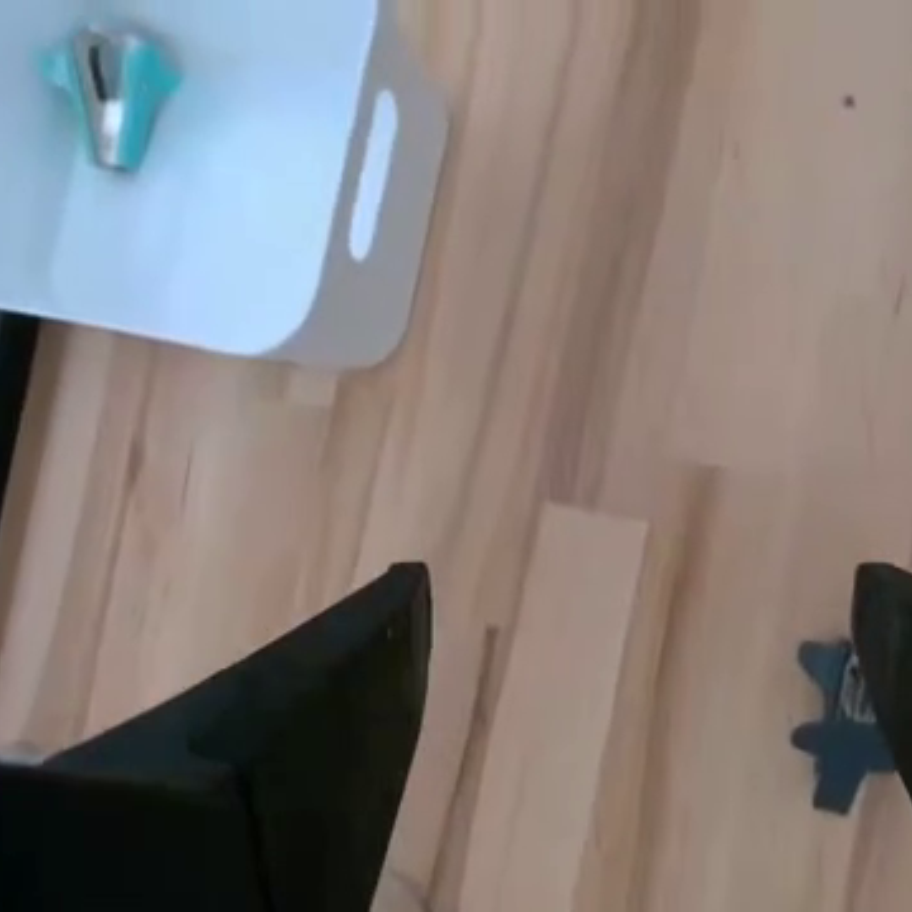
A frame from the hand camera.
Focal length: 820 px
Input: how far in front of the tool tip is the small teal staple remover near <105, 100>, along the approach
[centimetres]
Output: 29 centimetres
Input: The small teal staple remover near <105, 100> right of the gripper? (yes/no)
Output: no
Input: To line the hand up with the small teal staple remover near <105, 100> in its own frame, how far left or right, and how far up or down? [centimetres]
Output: left: 21 centimetres, up: 8 centimetres
